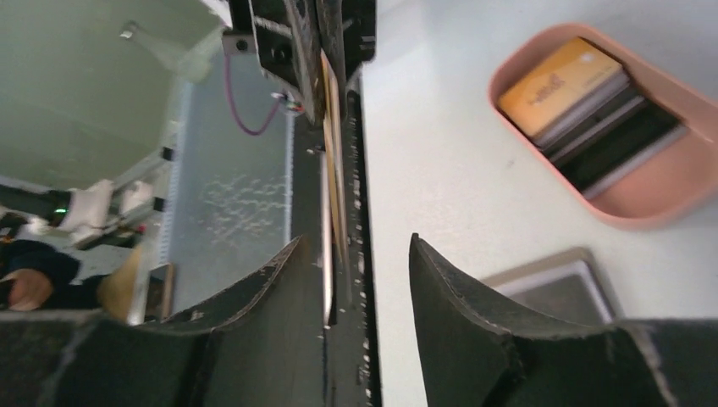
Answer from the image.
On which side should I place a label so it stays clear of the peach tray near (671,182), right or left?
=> left
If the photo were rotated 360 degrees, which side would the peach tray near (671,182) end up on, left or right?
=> right
